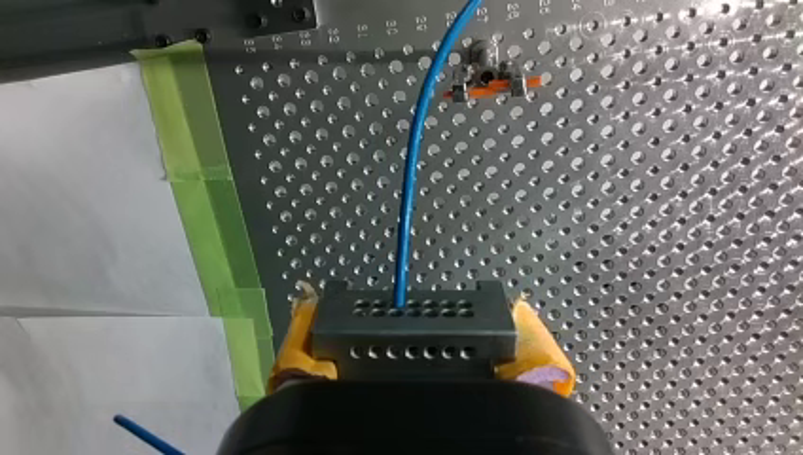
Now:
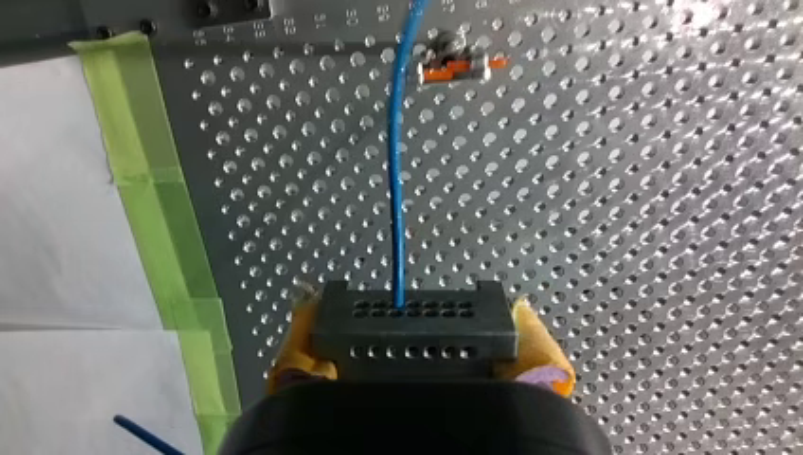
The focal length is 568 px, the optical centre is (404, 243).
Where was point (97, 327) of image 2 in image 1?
[148, 313]
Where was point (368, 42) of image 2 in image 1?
[406, 51]
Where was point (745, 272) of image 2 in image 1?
[758, 268]
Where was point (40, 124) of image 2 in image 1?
[100, 124]
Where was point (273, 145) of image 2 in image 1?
[316, 146]
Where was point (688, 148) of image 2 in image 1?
[706, 151]
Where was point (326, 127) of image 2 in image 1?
[365, 130]
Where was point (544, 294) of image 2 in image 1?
[566, 288]
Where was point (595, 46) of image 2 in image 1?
[620, 55]
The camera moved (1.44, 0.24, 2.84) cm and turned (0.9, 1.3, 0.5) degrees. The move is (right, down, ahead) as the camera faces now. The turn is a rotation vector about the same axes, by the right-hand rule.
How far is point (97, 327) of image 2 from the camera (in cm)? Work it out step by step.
In image 1: (148, 313)
Lens distortion: small
Without the rotation = (148, 313) rotated by (-0.9, -1.3, -0.5) degrees = (132, 325)
Disparity in x = 132 - 97 = 35 px
Pixels from centre = 132 - 404 = -272 px
Depth = (focal length · move right - pixels from centre · move ahead) / disparity = (568 · 1.44 - (-272) · 2.84) / 35 = (817.92 - (-772.48)) / 35 = 1590.4 / 35 = 45.4 cm
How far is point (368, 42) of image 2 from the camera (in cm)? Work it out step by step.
In image 1: (406, 51)
Lens distortion: small
Without the rotation = (406, 51) rotated by (-0.9, -1.3, -0.5) degrees = (392, 61)
Disparity in x = 392 - 368 = 24 px
Pixels from centre = 392 - 404 = -12 px
Depth = (focal length · move right - pixels from centre · move ahead) / disparity = (568 · 1.44 - (-12) · 2.84) / 24 = (817.92 - (-34.08)) / 24 = 852 / 24 = 35.5 cm
